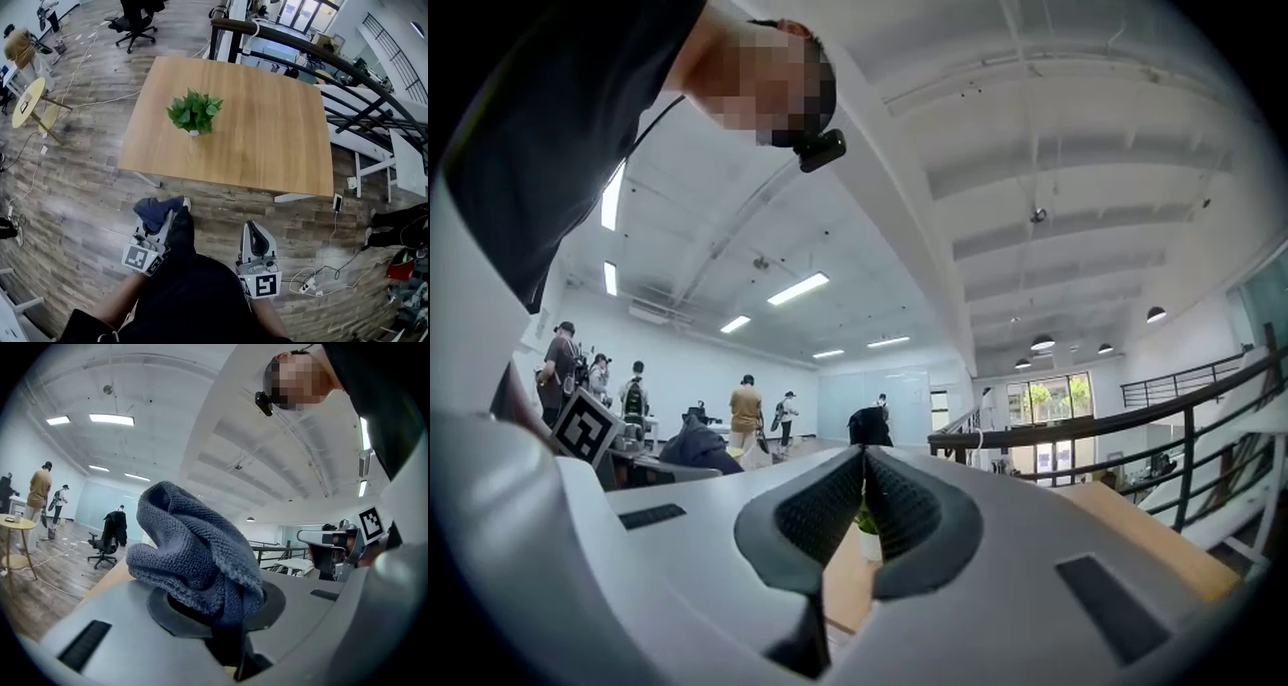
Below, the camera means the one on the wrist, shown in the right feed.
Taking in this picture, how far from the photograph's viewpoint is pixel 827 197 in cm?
219.0

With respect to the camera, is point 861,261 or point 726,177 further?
point 861,261

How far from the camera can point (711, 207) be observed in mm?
1920

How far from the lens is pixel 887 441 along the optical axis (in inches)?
94.21

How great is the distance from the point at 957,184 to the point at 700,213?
331.0 cm

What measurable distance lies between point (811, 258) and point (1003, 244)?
10.820 feet

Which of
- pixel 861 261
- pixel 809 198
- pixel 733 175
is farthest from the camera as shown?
pixel 861 261

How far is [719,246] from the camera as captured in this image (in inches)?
99.49

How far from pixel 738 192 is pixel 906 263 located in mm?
2166

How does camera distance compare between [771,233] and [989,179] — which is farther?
[771,233]

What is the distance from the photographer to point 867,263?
347.8 centimetres

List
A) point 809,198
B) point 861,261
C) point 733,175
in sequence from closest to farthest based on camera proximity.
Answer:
point 733,175
point 809,198
point 861,261

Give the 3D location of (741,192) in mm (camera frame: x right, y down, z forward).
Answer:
(-1408, -1768, 1818)

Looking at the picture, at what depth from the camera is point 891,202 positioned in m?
0.921

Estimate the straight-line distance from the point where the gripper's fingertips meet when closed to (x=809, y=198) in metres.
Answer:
2.898

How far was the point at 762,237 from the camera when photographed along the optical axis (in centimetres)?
270.3

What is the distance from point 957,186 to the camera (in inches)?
77.51

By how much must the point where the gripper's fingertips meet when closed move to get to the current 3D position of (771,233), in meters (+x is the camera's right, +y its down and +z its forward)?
(-1.366, -1.729, 2.557)

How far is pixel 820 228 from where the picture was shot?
267.9 cm

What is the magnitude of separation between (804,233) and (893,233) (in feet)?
7.128

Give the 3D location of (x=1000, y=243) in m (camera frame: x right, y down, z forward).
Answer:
(2.321, -1.715, 2.796)

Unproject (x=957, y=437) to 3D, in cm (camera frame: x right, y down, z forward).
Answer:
(50.5, 49.2, 95.9)

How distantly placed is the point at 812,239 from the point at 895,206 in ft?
7.626

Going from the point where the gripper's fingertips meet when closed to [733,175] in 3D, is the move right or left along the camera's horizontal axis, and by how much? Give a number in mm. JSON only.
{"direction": "left", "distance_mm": 1390}

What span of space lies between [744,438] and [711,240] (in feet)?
9.652
